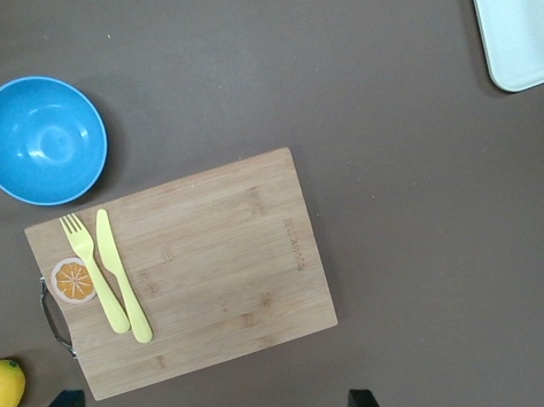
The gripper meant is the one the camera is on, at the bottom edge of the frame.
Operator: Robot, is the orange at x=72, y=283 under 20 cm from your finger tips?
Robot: nope
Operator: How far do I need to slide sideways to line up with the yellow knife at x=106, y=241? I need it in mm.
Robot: left 156 mm
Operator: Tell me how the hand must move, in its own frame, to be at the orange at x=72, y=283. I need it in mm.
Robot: left 198 mm, down 32 mm, forward 367 mm
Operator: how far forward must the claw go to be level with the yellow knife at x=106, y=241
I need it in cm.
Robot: 36.7 cm
